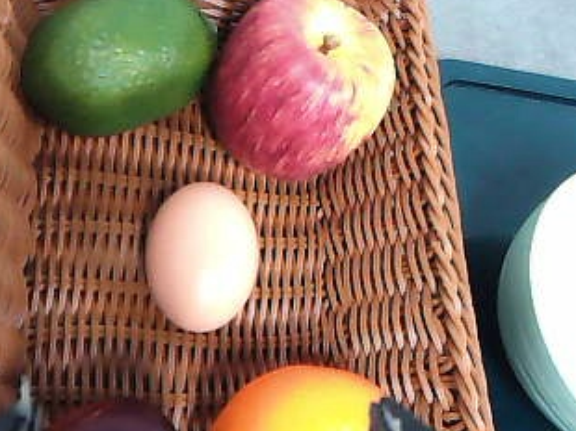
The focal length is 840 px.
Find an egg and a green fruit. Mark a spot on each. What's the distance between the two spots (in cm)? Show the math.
Egg: at (201, 235), depth ≈ 31.5 cm
Green fruit: at (119, 58), depth ≈ 31.1 cm
Gap in the image plane ≈ 7.2 cm
Depth gap = 31.5 − 31.1 = 0.4 cm
Total distance = √(gap in the image plane² + depth gap²) = √(7.2² + 0.4²) = 7.2 cm
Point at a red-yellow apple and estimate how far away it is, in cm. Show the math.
Location: (301, 90)
Edges: (260, 169), (343, 3)
Apparent size = √((343 − 260)² + (169 − 3)²) = 186 px
True size ≈ 7.5 cm
Distance = focal length × true size / apparent size = 840 × 7.5 / 186 = 33.9 cm
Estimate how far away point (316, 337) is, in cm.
36.0
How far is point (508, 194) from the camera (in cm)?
43.6
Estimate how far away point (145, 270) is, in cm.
32.5
